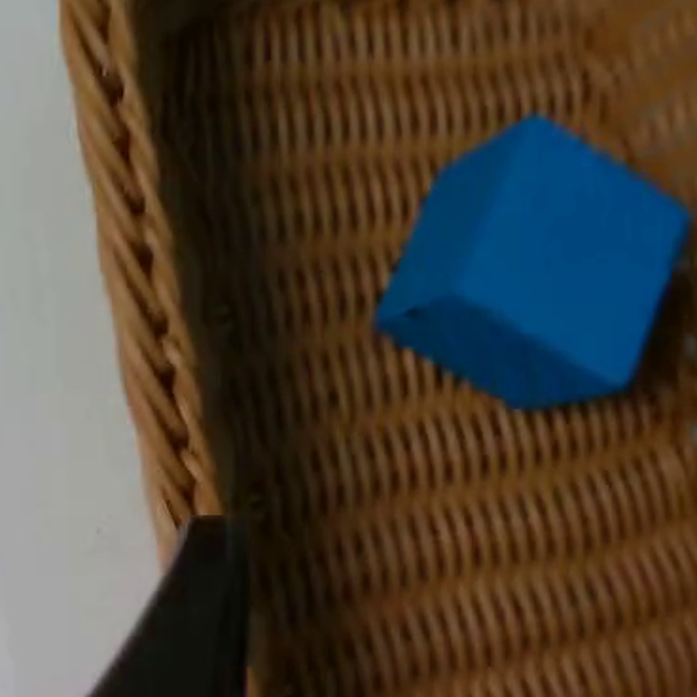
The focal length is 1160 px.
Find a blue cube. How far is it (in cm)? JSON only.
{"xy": [533, 264], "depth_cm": 28.1}
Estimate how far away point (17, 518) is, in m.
0.300
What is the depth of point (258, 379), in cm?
31.4
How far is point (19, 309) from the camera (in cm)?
31.0
